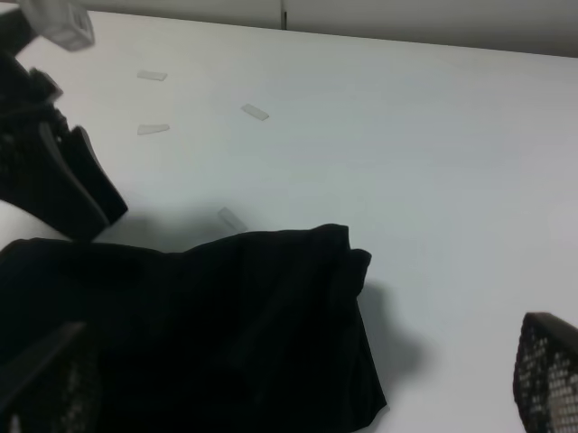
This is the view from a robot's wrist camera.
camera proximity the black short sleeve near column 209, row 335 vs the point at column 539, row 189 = The black short sleeve near column 209, row 335
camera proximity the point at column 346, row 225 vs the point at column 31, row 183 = The point at column 31, row 183
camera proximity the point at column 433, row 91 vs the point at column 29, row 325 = The point at column 29, row 325
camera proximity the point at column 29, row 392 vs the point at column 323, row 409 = The point at column 29, row 392
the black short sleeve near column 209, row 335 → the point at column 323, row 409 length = 0.09 meters
